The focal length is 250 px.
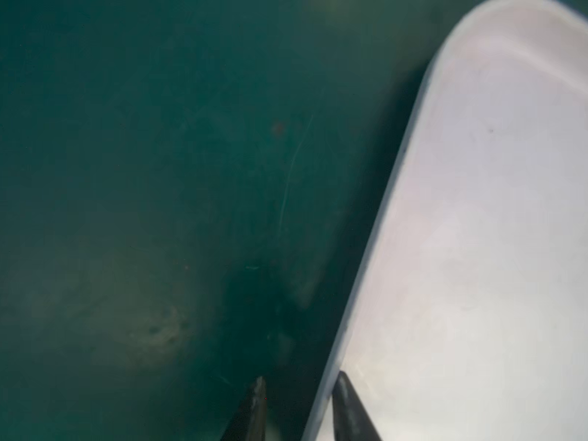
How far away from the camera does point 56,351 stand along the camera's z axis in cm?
8.1

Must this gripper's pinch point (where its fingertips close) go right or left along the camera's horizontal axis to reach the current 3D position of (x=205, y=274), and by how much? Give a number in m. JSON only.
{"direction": "left", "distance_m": 0.032}

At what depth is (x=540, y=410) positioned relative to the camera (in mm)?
104

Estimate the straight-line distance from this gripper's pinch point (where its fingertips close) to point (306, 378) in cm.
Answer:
0.6

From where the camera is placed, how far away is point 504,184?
98 millimetres

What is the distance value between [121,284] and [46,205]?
0.03 m

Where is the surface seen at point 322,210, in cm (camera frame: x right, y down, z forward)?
(1.1, -0.3, 9.2)

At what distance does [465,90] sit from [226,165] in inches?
3.62

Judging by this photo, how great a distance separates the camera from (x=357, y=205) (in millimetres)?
94

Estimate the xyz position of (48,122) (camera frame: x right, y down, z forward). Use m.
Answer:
(-0.076, -0.028, 0.081)

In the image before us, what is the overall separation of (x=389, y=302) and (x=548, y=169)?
0.272 ft

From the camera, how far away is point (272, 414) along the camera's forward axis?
9.1 cm

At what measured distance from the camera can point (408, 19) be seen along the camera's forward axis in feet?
0.31

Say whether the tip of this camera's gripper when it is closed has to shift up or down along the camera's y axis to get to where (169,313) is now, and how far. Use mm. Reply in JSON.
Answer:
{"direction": "up", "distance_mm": 28}

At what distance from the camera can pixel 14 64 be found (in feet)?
0.26

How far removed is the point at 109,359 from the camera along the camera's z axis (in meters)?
0.08

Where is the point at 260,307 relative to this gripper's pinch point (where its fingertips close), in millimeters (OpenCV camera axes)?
(-13, -29, 0)

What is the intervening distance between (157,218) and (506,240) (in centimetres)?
13.4

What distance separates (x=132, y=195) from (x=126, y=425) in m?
0.08

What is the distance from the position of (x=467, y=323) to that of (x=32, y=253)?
0.523 feet

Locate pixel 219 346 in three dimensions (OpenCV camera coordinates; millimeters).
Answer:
(-27, 43, 88)

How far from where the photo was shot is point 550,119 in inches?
3.97
